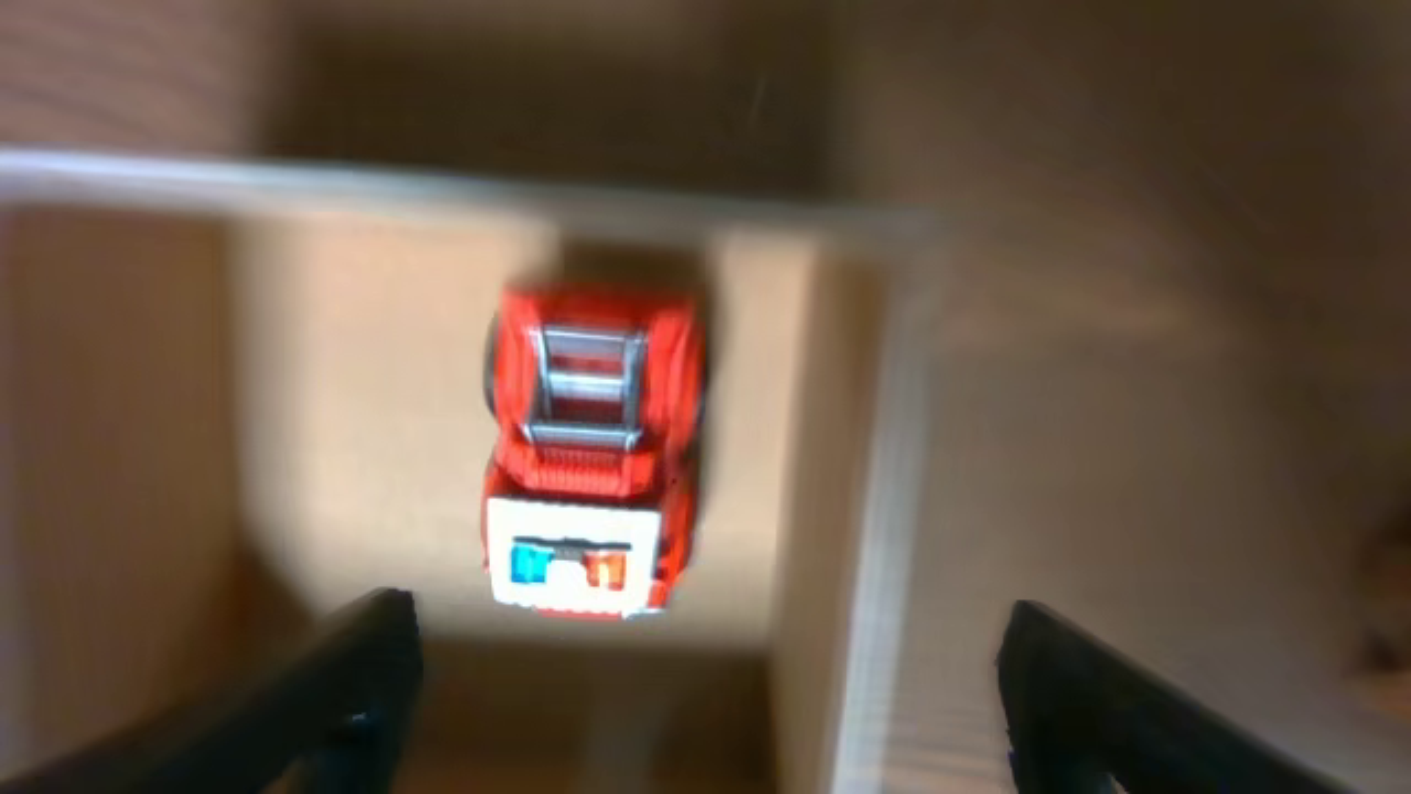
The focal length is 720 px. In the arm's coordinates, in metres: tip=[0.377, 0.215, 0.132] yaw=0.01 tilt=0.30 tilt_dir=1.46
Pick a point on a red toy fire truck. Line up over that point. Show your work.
Red toy fire truck: at (596, 351)
Going straight down, the gripper lands at: (685, 443)
Offset right in the picture ≈ -0.022 m
Offset up in the picture ≈ 0.035 m
Picture right, in the arm's axes = (cos(yaw), sin(yaw)) = (cos(0.01), sin(0.01)) = (1.000, 0.010)
Picture up, in the arm's axes = (-sin(yaw), cos(yaw)) = (-0.010, 1.000)
Move = offset right × picture right + offset up × picture up = -0.022 × (1.000, 0.010) + 0.035 × (-0.010, 1.000) = (-0.022, 0.035) m
New position = tip + move = (0.377, 0.215) + (-0.022, 0.035) = (0.355, 0.250) m
Length of the move = √((-0.022)² + 0.035²) = 0.041 m
Lined up before moving (within 0.02 m)? 0.041 ≥ 0.02, so no
